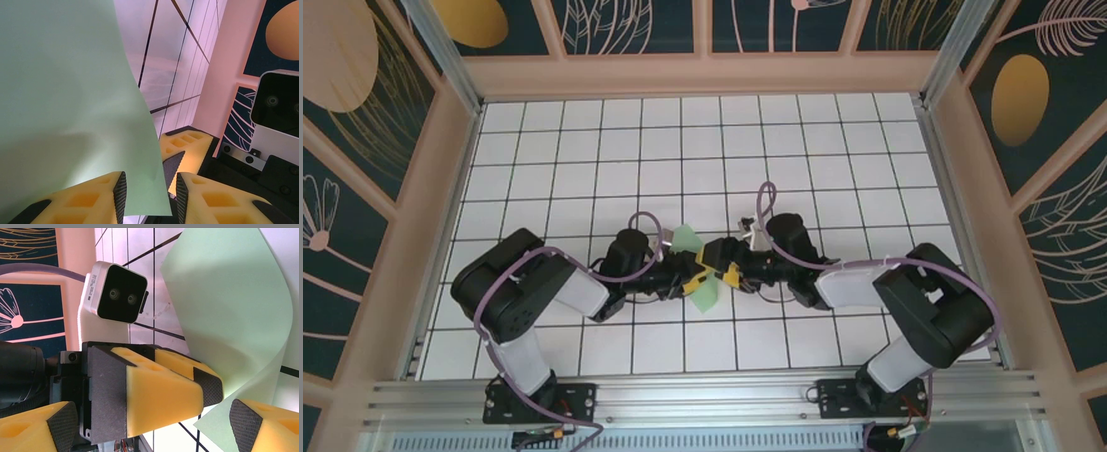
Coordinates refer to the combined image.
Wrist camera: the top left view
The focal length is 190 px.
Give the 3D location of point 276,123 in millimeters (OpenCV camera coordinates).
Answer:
(95, 8, 136)

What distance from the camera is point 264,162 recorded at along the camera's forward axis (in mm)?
145

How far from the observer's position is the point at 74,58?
0.244 feet

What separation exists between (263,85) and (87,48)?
0.127m

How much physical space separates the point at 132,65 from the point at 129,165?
0.218ft

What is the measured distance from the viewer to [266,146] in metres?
0.150

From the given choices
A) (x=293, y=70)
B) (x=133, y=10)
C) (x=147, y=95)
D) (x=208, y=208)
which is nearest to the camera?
(x=208, y=208)

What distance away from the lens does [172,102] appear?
26.2cm

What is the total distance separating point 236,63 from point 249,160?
53.5 cm

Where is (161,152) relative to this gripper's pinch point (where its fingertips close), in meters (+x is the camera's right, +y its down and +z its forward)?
(0.007, -0.009, 0.026)

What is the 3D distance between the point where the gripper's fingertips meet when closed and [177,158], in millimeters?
30

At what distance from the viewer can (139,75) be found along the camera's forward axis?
0.446 feet

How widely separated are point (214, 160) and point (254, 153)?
3.4 cm

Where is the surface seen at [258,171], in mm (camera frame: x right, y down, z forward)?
(88, 46, 146)

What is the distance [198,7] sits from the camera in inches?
9.52

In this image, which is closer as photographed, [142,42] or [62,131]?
[62,131]

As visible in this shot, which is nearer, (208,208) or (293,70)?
(208,208)

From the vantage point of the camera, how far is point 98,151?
10.8cm

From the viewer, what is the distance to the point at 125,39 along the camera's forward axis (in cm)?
10.5

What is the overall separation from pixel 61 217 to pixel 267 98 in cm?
14.8

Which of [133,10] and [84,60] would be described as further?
[133,10]

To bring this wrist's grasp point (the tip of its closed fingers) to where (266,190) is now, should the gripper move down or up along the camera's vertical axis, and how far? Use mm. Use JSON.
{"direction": "down", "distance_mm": 23}

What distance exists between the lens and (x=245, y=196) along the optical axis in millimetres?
65

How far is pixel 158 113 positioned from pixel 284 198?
0.132m

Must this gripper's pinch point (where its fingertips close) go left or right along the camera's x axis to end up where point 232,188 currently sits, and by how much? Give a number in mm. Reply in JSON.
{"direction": "right", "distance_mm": 31}

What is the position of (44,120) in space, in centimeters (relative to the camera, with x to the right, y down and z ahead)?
(-4.0, 0.3, 7.0)

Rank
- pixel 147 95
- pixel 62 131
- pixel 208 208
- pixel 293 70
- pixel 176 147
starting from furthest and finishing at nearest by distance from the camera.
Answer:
pixel 293 70 > pixel 147 95 > pixel 176 147 > pixel 62 131 > pixel 208 208
